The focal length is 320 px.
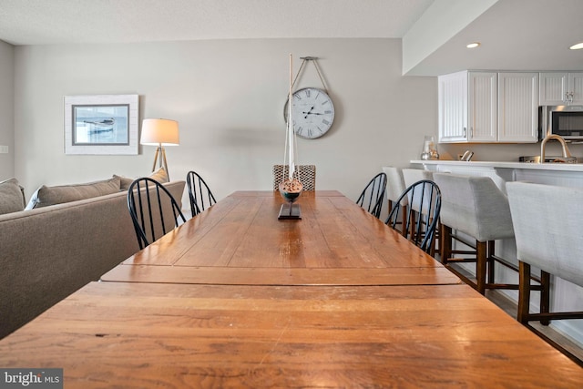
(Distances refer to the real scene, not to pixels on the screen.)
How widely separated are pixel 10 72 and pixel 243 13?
3.33m

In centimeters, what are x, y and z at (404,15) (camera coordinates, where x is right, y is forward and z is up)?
(121, 344, 192)

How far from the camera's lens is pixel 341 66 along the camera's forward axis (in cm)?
404

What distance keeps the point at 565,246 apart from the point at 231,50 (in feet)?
12.9

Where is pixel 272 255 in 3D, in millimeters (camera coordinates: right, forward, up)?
(-54, 925, -177)

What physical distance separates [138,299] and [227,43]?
13.4 ft

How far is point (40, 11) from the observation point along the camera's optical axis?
11.0 ft

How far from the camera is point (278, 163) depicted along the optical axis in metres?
4.12

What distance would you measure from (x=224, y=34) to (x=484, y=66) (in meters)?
3.08

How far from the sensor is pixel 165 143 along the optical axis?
11.7ft

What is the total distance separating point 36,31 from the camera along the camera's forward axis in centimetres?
383

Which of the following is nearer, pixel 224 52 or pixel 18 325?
pixel 18 325

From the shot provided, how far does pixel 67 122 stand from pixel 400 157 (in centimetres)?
438

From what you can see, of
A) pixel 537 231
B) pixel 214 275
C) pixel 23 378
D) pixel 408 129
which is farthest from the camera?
pixel 408 129

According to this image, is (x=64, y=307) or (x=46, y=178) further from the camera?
(x=46, y=178)

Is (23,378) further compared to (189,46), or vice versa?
(189,46)

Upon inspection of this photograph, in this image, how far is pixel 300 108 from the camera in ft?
13.3

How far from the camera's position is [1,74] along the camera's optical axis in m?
4.11

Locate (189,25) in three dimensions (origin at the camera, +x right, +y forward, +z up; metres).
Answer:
(-1.16, 3.67, 1.93)

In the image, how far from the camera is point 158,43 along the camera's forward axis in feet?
13.5

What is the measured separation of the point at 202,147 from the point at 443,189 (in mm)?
2985

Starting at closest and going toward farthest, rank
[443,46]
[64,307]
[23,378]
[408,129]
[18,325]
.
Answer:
[23,378] → [64,307] → [18,325] → [443,46] → [408,129]

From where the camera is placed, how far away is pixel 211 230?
4.10ft
